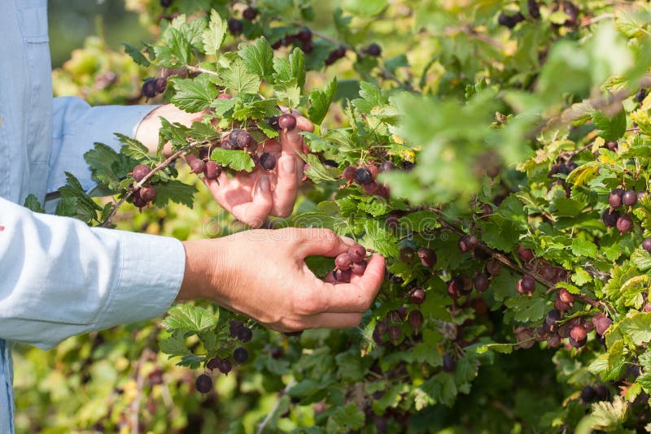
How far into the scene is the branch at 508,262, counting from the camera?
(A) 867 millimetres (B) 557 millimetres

(A)

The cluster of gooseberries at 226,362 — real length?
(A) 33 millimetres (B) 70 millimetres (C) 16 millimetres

(B)

